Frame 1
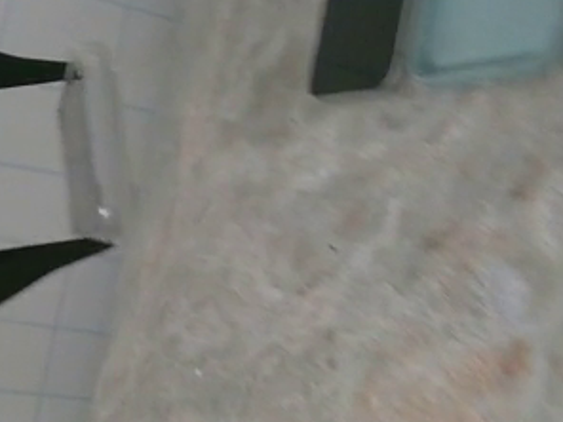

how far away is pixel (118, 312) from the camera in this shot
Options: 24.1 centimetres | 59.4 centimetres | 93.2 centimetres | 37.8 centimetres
59.4 centimetres
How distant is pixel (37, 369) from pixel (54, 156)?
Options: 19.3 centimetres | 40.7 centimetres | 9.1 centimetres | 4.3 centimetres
19.3 centimetres
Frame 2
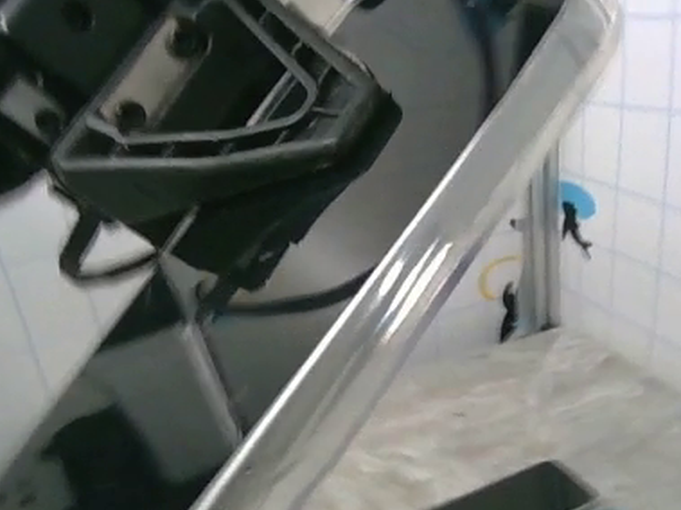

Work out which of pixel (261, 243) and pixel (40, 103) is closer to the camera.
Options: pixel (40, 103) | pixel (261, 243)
pixel (261, 243)
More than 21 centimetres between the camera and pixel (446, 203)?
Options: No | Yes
No
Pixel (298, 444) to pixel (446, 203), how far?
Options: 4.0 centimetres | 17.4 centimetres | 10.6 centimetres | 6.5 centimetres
4.0 centimetres
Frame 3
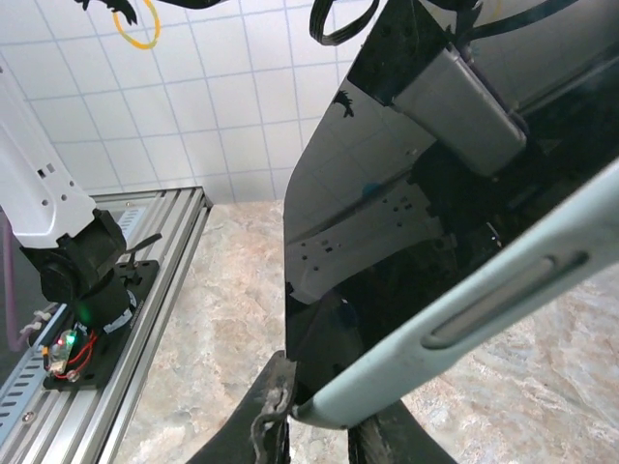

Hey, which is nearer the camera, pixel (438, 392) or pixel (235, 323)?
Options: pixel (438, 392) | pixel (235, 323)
pixel (438, 392)
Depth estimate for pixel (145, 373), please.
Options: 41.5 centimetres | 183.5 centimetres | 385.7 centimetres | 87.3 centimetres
41.5 centimetres
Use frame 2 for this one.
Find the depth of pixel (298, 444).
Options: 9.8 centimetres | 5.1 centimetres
9.8 centimetres
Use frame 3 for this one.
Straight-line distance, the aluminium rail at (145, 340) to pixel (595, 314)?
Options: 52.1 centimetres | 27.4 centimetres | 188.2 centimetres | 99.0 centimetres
52.1 centimetres
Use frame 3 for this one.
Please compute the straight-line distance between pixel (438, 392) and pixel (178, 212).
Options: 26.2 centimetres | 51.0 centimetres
51.0 centimetres
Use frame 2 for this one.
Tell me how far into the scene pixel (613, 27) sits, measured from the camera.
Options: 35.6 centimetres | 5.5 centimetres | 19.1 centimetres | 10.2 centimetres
10.2 centimetres
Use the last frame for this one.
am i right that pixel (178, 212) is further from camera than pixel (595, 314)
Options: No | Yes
Yes
